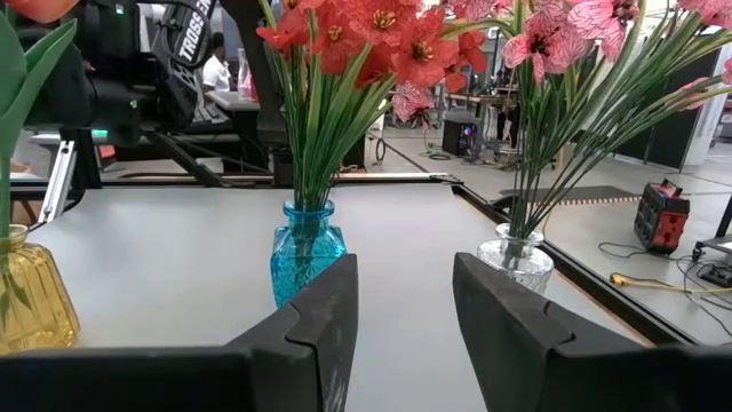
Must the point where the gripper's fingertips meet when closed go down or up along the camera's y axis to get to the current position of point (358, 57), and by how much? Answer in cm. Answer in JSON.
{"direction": "up", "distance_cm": 10.8}

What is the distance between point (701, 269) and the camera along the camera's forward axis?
8.459 ft

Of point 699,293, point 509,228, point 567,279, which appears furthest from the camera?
point 699,293

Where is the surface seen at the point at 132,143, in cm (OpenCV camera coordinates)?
(-25.2, -6.7, 38.7)

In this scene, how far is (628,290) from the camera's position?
230.0 cm

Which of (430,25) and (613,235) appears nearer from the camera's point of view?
(430,25)

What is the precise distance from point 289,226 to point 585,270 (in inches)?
14.97

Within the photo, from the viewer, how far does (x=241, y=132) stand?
3.442 feet

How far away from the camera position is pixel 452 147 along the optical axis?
5.121 m

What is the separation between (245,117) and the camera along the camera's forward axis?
3.437ft

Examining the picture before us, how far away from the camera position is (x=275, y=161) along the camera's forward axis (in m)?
0.741

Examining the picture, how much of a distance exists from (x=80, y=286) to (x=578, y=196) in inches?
172.30

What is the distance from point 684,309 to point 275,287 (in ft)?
8.685

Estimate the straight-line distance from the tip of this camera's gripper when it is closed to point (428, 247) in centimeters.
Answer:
44.1

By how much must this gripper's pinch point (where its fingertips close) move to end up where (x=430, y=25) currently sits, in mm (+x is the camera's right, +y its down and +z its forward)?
(20, -110, 77)

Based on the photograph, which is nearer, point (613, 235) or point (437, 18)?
point (437, 18)

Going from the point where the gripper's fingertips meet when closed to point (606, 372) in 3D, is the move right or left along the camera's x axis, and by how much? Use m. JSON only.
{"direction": "right", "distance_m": 0.019}

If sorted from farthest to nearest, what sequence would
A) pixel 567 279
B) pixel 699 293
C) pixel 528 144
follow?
pixel 699 293, pixel 567 279, pixel 528 144

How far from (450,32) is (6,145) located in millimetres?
274

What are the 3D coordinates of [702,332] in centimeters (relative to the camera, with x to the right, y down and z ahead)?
(174.6, 65.9, 192.8)

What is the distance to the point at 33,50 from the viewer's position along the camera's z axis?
0.728 feet

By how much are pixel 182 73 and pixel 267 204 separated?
0.307 meters

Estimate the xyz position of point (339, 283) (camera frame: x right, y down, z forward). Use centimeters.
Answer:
(-0.7, 1.7, 8.2)

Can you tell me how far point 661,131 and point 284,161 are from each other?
6028 mm

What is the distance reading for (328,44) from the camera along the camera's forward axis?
223 mm

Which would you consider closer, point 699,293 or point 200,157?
point 200,157

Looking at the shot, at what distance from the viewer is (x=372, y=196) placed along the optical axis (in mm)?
753
